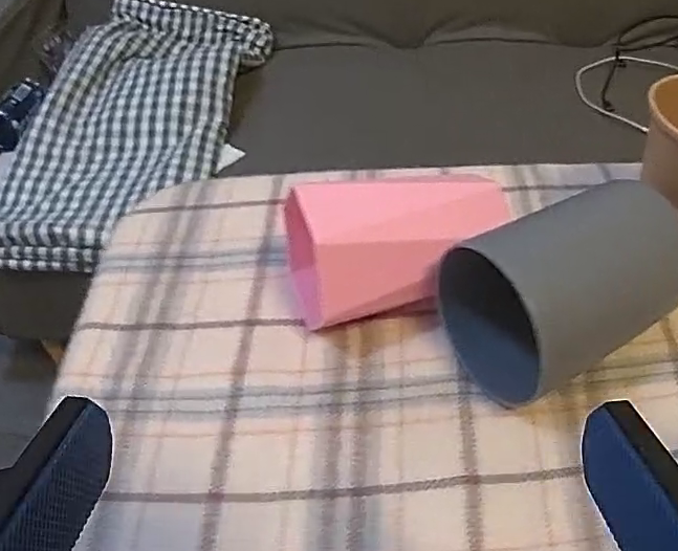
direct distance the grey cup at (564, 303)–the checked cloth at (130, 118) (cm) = 69.0
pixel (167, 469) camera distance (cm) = 25.1
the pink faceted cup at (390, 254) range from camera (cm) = 26.9
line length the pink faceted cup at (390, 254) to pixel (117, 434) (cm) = 14.1
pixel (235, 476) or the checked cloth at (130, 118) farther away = checked cloth at (130, 118)
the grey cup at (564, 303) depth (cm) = 22.6
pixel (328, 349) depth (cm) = 29.5
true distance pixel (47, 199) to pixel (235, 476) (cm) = 57.5
